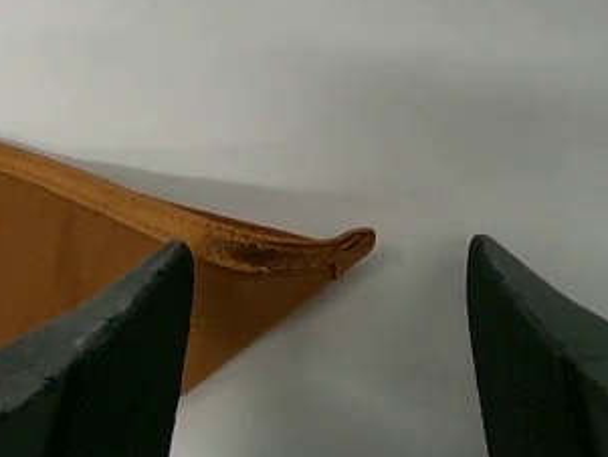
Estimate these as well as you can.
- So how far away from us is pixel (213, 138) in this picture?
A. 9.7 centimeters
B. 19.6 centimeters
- B. 19.6 centimeters
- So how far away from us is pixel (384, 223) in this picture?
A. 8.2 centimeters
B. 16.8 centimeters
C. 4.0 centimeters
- B. 16.8 centimeters
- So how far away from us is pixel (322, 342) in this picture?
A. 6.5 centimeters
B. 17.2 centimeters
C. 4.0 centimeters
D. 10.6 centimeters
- B. 17.2 centimeters
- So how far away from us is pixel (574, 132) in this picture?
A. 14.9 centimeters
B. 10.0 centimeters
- A. 14.9 centimeters
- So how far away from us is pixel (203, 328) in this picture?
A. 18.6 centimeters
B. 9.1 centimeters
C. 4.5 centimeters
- A. 18.6 centimeters
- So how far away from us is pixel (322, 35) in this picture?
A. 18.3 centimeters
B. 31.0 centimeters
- A. 18.3 centimeters
